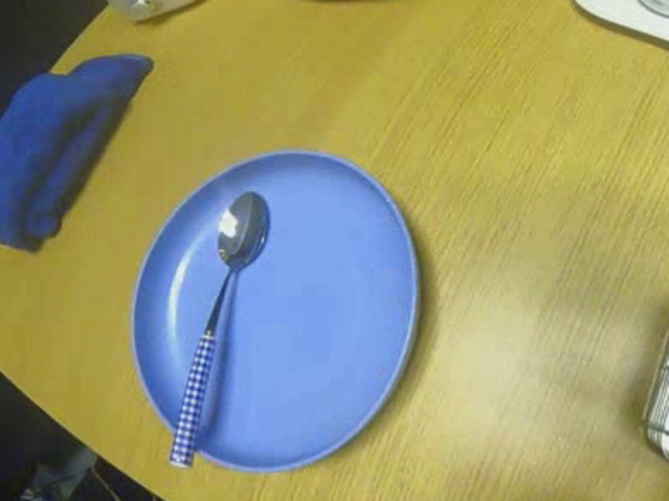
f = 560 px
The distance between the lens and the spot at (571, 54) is 0.36 m.
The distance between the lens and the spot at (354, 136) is 0.40 m.
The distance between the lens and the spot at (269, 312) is 0.37 m.
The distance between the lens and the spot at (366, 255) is 0.35 m.
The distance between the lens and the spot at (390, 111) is 0.39 m.
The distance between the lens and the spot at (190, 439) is 0.33 m.
